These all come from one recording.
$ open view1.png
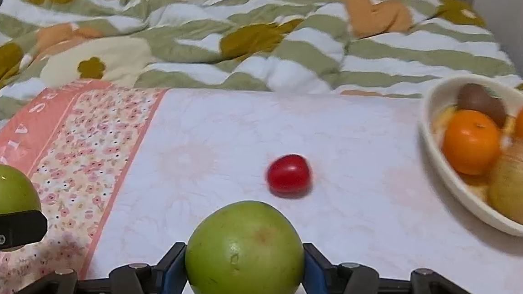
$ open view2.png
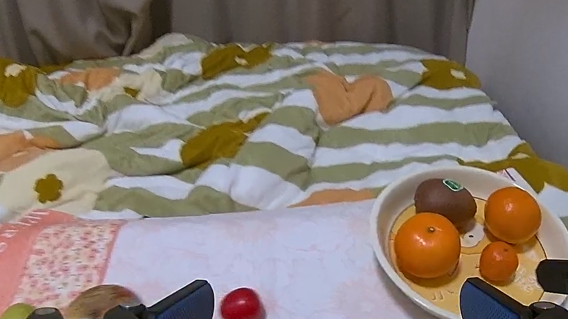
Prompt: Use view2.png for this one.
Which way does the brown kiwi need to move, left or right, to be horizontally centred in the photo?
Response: Left.

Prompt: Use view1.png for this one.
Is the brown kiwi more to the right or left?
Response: Right.

